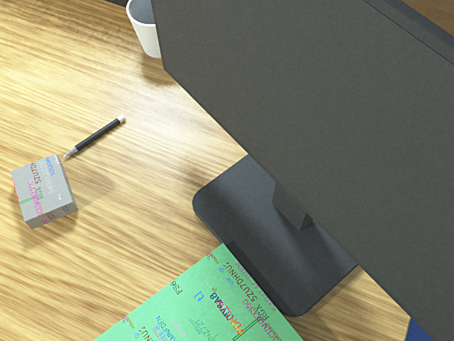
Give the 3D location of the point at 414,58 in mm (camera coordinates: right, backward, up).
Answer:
(112, -277, 67)

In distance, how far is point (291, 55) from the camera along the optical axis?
37.9cm

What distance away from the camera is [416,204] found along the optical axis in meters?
0.361

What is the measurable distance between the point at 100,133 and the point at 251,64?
345 mm

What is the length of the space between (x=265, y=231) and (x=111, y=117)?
0.305 metres

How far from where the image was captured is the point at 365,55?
309 millimetres

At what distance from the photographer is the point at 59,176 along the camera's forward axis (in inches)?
25.53

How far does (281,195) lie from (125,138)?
265mm

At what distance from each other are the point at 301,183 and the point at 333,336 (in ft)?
0.676

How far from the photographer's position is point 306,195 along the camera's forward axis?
1.689 feet

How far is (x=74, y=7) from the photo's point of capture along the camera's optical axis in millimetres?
848

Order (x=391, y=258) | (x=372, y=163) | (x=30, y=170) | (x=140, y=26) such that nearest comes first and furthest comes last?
(x=372, y=163) → (x=391, y=258) → (x=30, y=170) → (x=140, y=26)

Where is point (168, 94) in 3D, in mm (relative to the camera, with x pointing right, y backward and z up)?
(-95, -751, 124)

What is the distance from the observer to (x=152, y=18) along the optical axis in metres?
0.788

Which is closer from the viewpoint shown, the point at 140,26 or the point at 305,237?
the point at 305,237

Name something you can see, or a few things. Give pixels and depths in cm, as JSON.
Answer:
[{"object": "pen", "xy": [96, 135], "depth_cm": 70.3}]

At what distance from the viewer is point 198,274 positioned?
592mm

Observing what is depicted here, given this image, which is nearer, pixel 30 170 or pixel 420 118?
pixel 420 118
